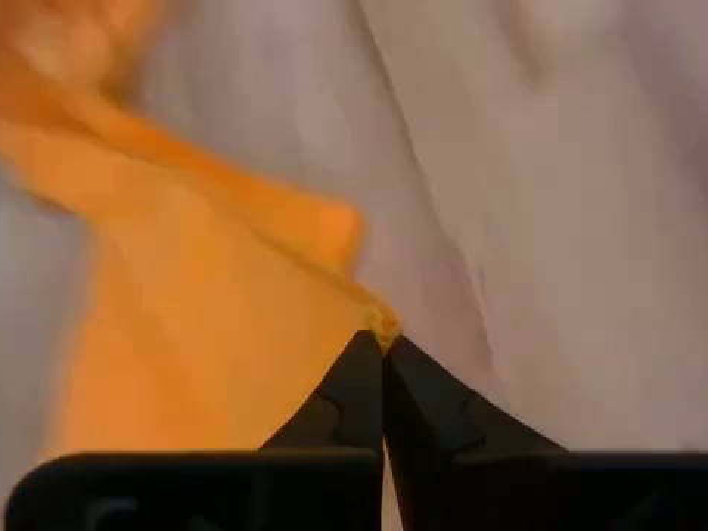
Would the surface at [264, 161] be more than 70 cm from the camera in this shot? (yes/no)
No.
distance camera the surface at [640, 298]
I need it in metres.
It's 0.21 m away.
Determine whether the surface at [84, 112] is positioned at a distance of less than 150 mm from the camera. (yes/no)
No.
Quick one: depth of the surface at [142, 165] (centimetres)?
The camera is 30 cm from the surface at [142, 165].
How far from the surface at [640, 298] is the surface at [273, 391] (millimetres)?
Looks like 177 mm.
